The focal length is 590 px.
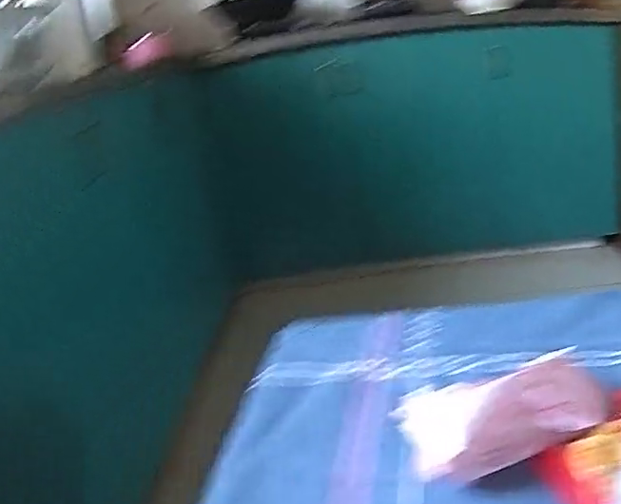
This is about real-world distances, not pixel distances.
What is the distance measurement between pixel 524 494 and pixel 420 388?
136mm

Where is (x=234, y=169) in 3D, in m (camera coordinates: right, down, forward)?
(-0.243, -0.258, 1.814)

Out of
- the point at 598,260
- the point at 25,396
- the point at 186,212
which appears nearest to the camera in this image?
the point at 25,396

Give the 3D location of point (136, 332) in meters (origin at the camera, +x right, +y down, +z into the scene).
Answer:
(-0.369, 0.153, 1.183)

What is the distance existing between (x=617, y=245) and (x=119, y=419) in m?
1.608

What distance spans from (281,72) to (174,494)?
118.9cm

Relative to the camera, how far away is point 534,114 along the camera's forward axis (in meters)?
1.659

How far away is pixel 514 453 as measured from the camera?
31.2 centimetres

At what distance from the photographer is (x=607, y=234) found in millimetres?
1770

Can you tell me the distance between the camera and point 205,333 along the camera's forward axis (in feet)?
5.189

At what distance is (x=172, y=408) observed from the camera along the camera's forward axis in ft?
4.224

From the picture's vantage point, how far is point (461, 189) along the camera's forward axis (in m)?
1.771

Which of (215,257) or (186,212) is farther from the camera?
(215,257)

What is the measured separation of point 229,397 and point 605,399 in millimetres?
1148

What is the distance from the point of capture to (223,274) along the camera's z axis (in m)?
1.784

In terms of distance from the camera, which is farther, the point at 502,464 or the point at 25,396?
the point at 25,396

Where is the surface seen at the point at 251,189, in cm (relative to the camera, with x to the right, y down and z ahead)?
(-18.9, -19.7, 183.3)

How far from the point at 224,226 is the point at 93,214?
81.2 cm

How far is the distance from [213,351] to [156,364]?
360mm

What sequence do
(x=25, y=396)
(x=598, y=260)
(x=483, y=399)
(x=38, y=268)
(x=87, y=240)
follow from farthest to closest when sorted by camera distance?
(x=598, y=260), (x=87, y=240), (x=38, y=268), (x=25, y=396), (x=483, y=399)

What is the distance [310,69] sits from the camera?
1.689 metres

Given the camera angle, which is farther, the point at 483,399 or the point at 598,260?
the point at 598,260

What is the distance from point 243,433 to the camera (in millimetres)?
428
